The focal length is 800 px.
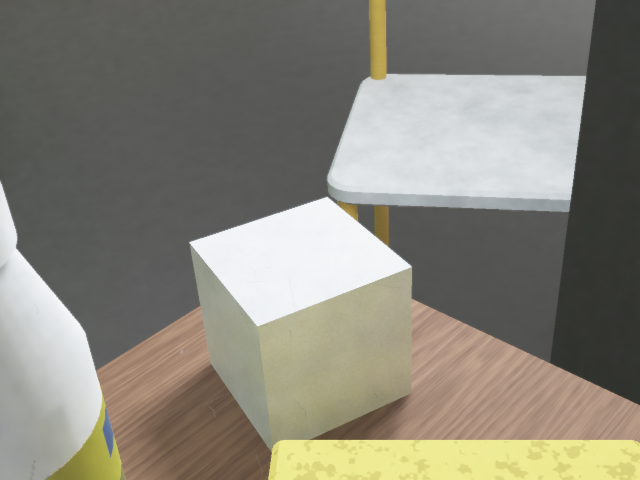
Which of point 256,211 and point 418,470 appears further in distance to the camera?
point 256,211

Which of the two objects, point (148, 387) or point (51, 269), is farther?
point (51, 269)

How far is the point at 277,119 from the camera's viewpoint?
2.408 metres

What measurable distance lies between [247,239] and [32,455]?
12.2cm

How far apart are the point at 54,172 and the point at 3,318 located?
85.90 inches

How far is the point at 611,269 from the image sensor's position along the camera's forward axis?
0.573 metres

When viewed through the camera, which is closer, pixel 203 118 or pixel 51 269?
pixel 51 269

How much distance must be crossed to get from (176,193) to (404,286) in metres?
1.868

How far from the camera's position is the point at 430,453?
7.90 inches

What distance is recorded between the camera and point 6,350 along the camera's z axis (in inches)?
5.18

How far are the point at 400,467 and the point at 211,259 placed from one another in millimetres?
85

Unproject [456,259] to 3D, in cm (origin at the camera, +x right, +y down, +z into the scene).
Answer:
(29.4, 4.2, 173.4)

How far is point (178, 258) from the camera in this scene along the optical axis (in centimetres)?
180.1

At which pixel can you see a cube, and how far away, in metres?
(305,319), 0.221 metres

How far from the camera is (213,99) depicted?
8.425ft

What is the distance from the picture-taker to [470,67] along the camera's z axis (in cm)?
267.1

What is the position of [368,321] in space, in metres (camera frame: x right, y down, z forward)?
(0.014, 0.024, 0.234)

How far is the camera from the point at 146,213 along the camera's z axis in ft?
6.493
